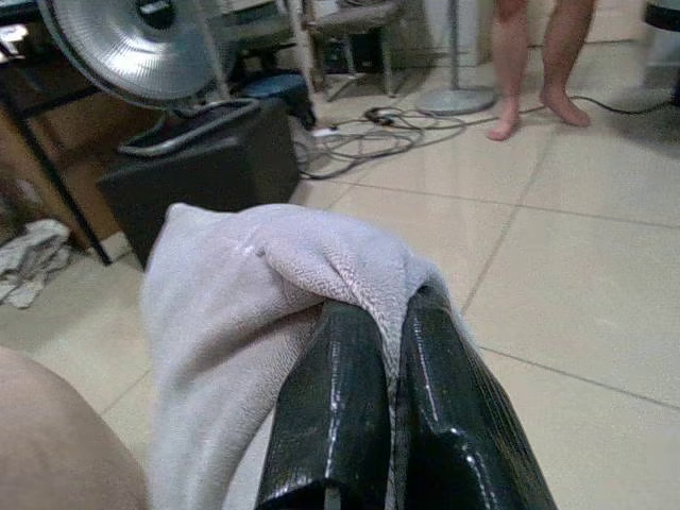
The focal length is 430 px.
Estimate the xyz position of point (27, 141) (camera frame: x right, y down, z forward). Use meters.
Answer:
(-0.754, -0.266, 1.027)

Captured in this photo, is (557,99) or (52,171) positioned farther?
(557,99)

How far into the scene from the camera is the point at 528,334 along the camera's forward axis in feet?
2.666

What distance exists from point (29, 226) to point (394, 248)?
1.556m

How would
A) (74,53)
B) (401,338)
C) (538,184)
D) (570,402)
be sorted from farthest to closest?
(538,184) > (74,53) > (570,402) > (401,338)

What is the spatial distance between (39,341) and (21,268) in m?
0.295

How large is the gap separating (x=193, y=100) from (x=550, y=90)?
3.801ft

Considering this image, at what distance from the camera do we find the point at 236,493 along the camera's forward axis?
9.5 centimetres

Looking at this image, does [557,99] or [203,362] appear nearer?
[203,362]

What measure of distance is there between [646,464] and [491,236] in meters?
0.558

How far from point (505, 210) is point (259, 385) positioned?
43.66 inches

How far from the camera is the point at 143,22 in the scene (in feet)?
3.153

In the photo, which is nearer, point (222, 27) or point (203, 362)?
point (203, 362)

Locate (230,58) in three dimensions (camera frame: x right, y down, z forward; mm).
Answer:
(-305, -519, 1152)

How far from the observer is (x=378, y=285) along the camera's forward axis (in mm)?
81

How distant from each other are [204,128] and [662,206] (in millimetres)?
1124

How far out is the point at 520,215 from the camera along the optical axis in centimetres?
109.2

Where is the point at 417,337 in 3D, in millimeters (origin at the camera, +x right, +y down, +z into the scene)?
(12, 14, 71)

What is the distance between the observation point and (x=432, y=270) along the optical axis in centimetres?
9.4

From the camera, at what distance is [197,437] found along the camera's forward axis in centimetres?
10.5

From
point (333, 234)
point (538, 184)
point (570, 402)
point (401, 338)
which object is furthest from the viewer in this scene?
point (538, 184)

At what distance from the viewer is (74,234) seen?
1.290 m

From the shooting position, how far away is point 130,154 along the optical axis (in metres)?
1.064
